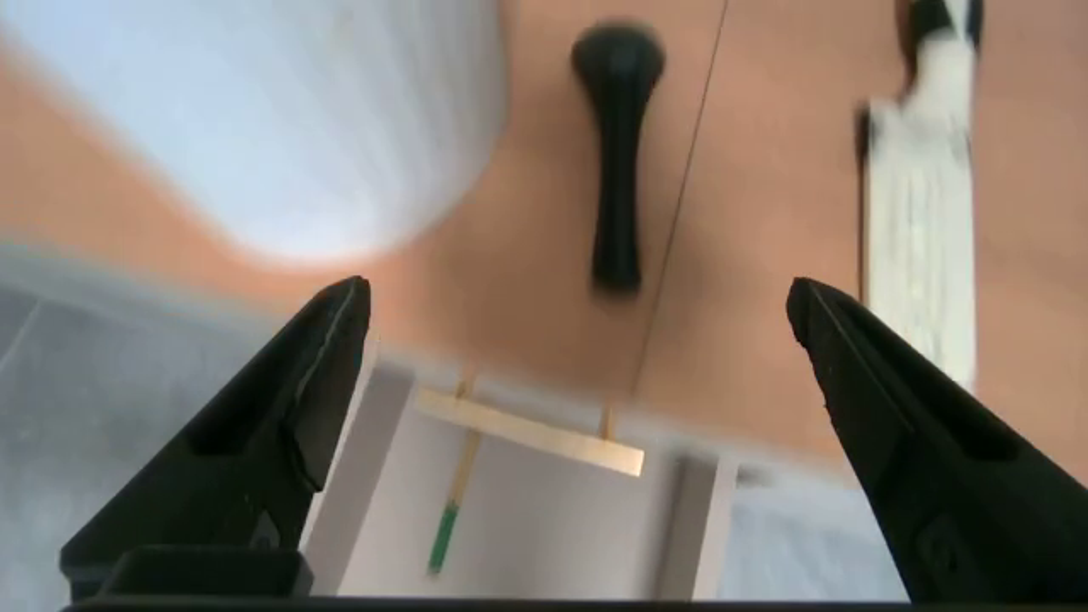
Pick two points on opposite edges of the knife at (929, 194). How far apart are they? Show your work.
Actual size ≈ 4.6 cm
Edges: (858, 194), (970, 195)
Size in the image = √((970 − 858)² + (195 − 194)²) = 112 px
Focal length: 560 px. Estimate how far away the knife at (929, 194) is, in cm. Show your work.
Depth = focal length × actual size / size in the image = 560 × 4.6 / 112 = 23.0 cm
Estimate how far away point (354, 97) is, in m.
0.174
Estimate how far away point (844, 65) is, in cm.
25.3
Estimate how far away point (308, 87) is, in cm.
16.1
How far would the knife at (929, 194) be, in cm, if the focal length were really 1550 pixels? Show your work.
Depth = focal length × actual size / size in the image = 1550 × 4.6 / 112 = 63.7 cm
